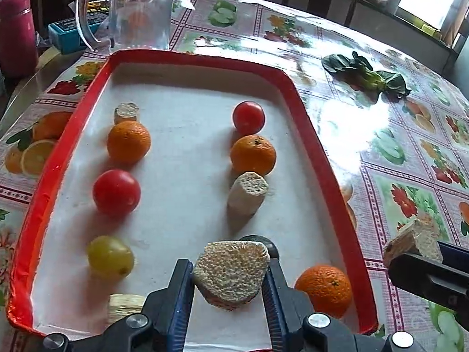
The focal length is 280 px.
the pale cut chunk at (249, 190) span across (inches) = 0.9
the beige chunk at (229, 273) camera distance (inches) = 4.1
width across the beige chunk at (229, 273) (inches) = 1.0
